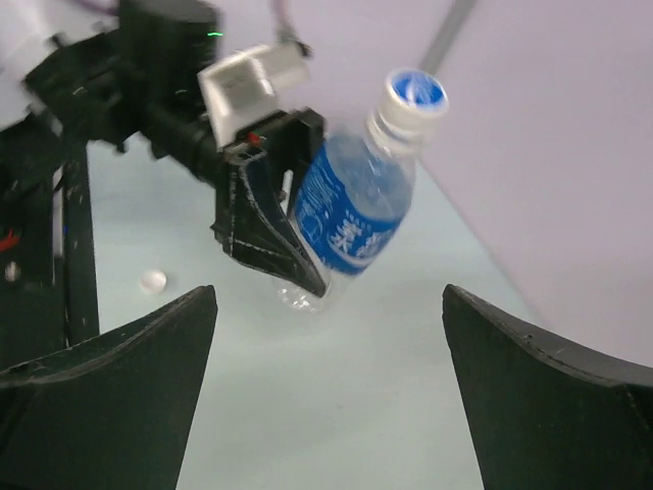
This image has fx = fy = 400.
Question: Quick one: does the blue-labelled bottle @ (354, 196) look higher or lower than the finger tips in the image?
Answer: In the image, the blue-labelled bottle @ (354, 196) appears higher than the finger tips.

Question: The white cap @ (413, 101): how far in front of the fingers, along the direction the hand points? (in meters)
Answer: The white cap @ (413, 101): 0.077 meters.

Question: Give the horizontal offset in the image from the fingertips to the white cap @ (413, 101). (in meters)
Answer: Approximately 0.037 meters right.

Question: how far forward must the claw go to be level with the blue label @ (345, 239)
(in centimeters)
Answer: That'd be 7.3 centimeters.

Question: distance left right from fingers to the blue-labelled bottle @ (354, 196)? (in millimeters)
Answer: Roughly 14 millimeters right.

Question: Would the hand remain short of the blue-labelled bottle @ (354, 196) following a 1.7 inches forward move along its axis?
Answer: Yes.

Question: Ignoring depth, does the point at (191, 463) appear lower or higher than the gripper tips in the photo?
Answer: In the photo, the point at (191, 463) appears lower than the gripper tips.

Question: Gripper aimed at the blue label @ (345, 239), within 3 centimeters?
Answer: No.

